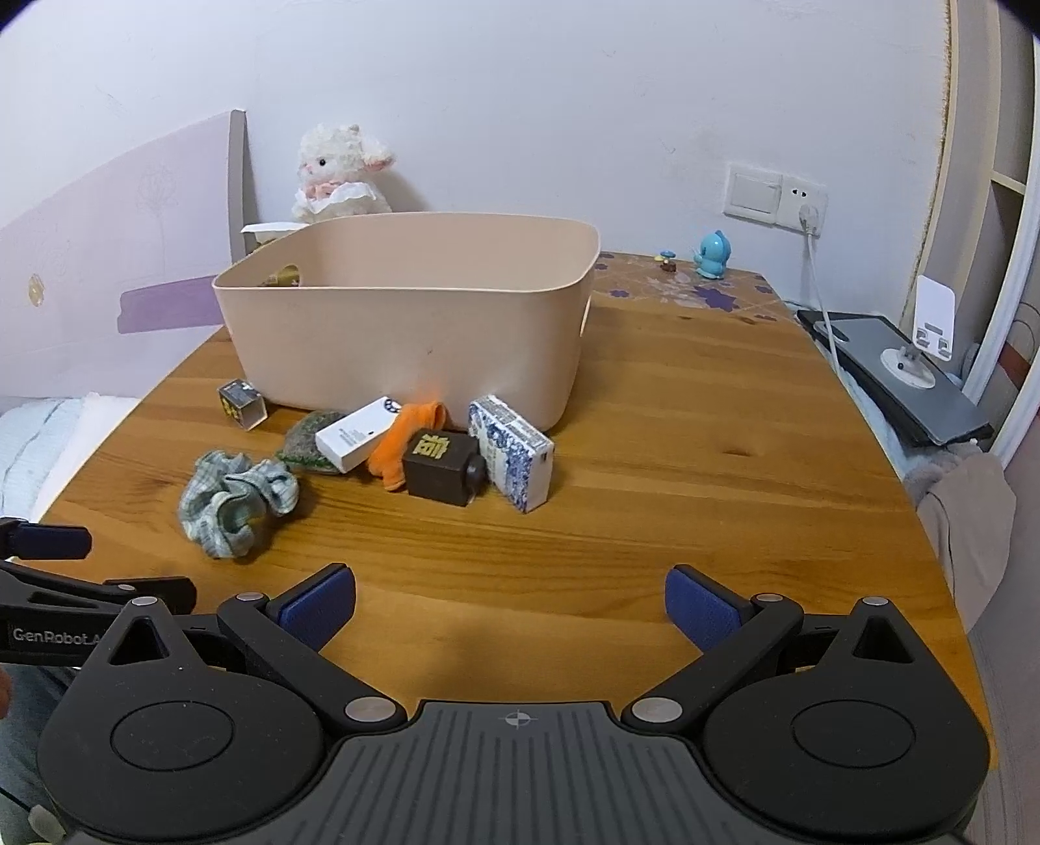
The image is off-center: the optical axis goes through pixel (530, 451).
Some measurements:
**Question:** Estimate where the orange plush is relative to the camera in 3D, returning x, y, z in centimetres with axes x right, y forward, z up.
**Answer:** [-8.3, 29.2, -0.3]

